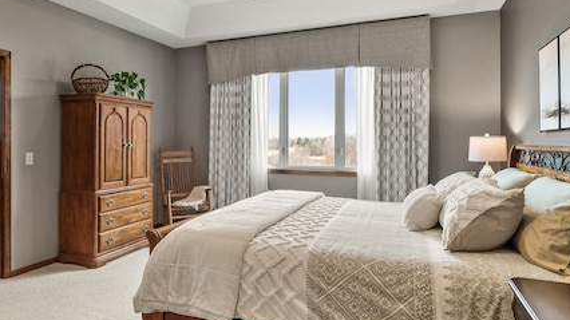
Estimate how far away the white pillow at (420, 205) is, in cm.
231.8
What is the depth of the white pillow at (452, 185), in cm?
272.9
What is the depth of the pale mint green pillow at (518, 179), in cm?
249.8
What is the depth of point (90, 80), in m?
3.957
